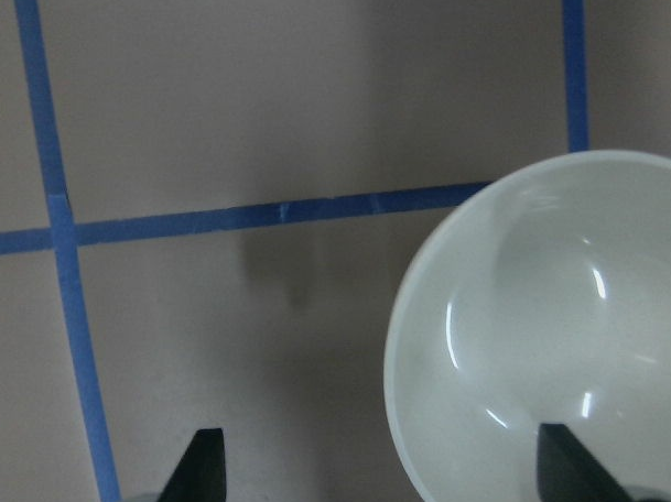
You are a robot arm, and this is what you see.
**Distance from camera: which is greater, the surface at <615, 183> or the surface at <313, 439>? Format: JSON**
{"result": "surface at <313, 439>"}

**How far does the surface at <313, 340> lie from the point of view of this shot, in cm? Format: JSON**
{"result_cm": 22.1}

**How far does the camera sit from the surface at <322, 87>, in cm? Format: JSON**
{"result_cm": 20.8}

